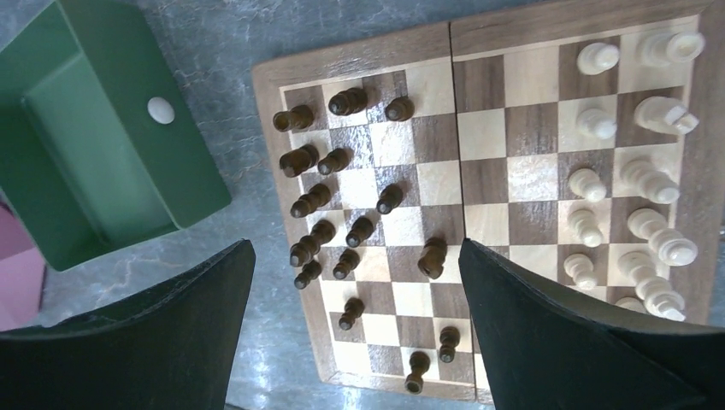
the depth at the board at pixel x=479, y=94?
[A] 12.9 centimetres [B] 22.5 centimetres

B

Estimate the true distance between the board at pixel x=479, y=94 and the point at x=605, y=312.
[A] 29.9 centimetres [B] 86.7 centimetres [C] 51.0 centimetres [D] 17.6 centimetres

D

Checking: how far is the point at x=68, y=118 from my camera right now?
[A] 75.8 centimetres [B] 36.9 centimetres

B

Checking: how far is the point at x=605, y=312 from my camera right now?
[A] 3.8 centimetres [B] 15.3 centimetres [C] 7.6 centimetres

C

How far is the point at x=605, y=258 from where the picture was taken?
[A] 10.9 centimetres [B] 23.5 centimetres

B

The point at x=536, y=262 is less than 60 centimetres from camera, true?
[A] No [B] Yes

B

